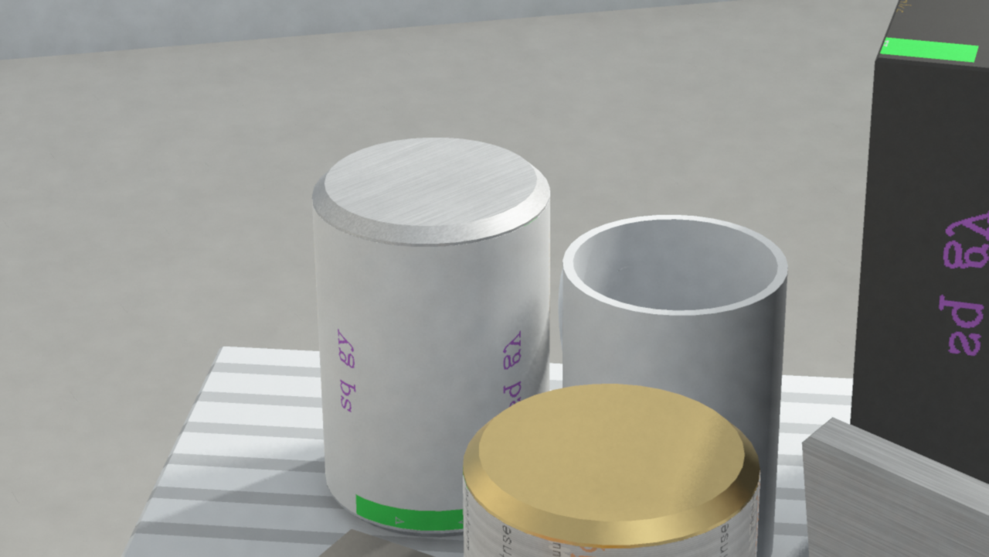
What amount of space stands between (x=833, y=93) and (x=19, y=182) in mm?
1190

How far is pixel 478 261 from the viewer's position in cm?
70.2

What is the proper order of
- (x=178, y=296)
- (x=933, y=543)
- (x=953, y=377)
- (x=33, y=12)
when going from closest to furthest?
(x=933, y=543), (x=953, y=377), (x=178, y=296), (x=33, y=12)

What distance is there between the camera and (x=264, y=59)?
142.04 inches

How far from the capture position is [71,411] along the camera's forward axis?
2.652 meters

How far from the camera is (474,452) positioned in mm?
583

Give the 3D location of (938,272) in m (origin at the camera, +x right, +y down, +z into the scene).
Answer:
(0.111, -0.001, 0.584)

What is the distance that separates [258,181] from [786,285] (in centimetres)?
254.9

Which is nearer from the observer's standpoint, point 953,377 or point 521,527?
point 521,527

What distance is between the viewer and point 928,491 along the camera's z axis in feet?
1.166

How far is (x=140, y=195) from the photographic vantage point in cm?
316.9

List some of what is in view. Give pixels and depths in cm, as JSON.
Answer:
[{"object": "can", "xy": [426, 319], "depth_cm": 70.7}]

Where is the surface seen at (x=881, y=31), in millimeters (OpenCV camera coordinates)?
(610, -389, 3693)

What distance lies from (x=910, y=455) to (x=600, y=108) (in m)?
3.074

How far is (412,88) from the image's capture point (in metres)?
3.499

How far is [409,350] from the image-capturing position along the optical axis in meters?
0.712

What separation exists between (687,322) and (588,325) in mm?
32

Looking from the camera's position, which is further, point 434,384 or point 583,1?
point 583,1
